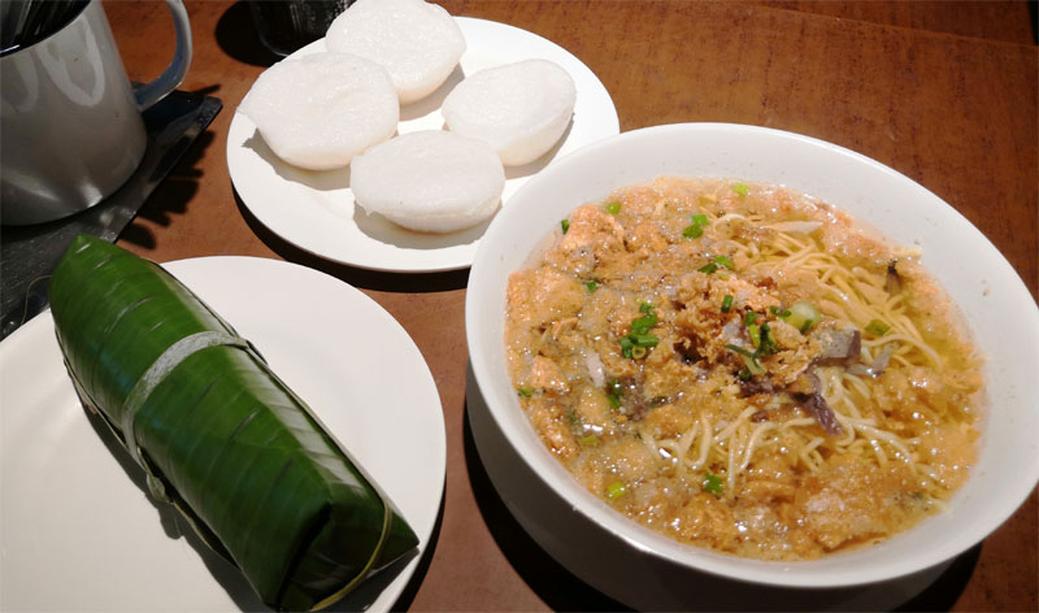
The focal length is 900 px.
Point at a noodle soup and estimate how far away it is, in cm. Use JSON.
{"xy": [743, 369], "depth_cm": 30.3}
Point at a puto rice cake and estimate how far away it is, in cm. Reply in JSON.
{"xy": [322, 108], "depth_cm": 40.9}
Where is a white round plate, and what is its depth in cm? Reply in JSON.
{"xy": [375, 235], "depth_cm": 37.9}
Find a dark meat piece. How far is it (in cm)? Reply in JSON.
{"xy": [820, 407], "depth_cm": 29.6}
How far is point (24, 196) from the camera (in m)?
0.39
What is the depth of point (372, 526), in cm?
26.0
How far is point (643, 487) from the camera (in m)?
0.28
